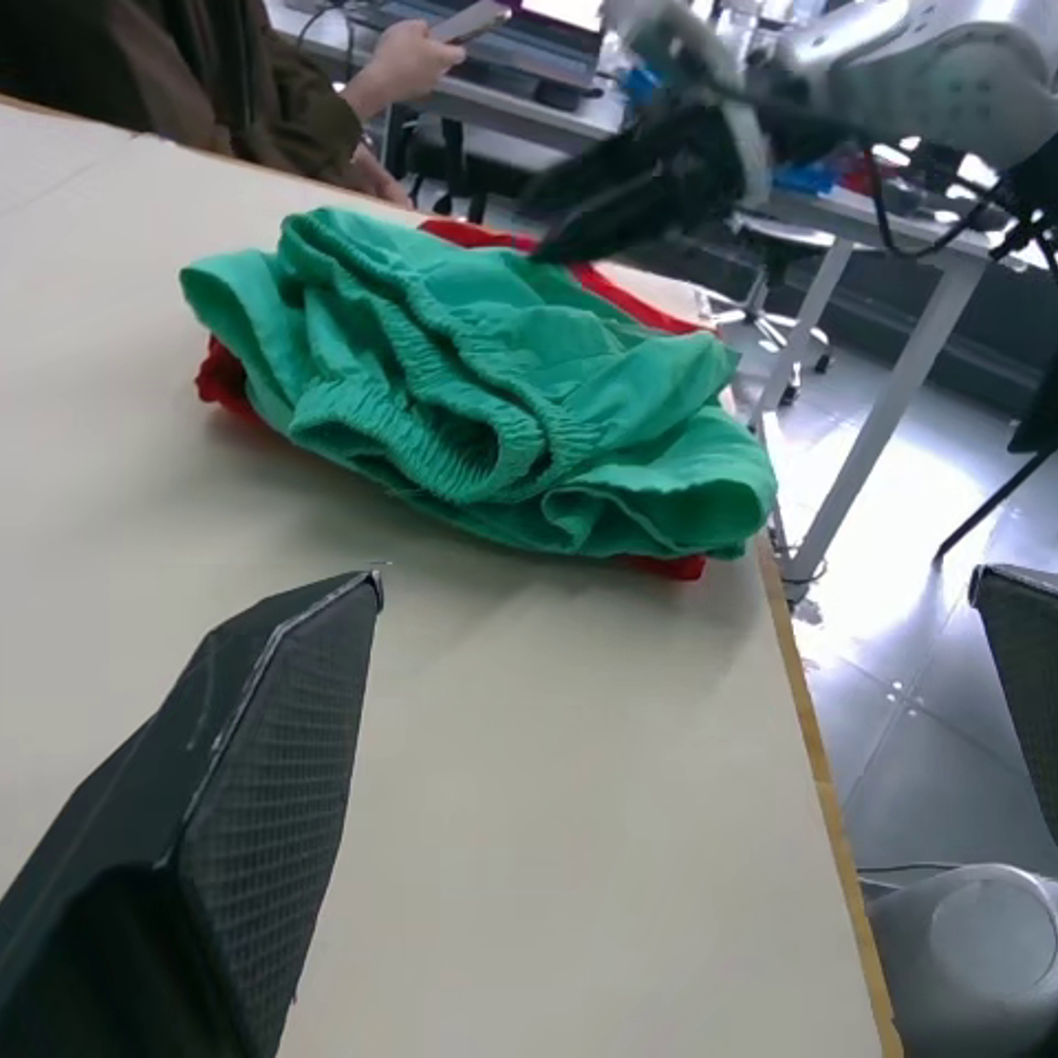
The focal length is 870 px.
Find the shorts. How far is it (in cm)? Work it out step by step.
Location: (497, 375)
Opposite edges: (199, 262), (768, 513)
Apparent span = √((768 - 199)² + (513 - 262)²) = 622 px
Physical span ≈ 22.3 cm
Depth = focal length × physical span / apparent span = 870 × 22.3 / 622 = 31.2 cm
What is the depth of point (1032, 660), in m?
0.09
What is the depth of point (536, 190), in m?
0.40
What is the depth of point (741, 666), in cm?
29.6
